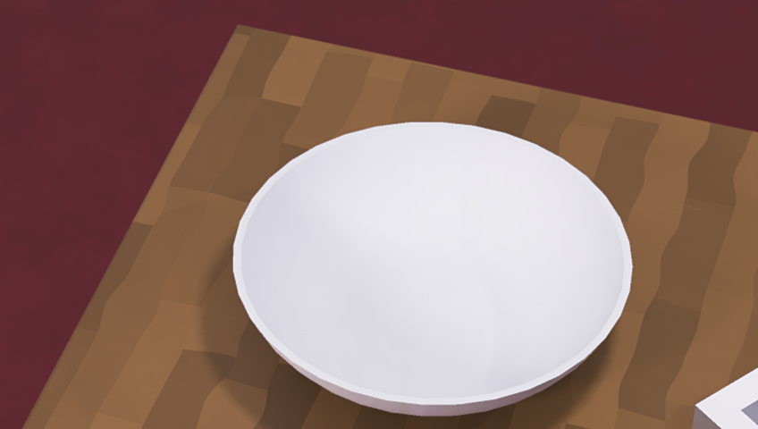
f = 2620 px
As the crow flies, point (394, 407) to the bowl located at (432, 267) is 10.6 centimetres.
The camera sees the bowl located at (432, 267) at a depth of 105.8 centimetres.
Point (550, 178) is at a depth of 105.7 centimetres.
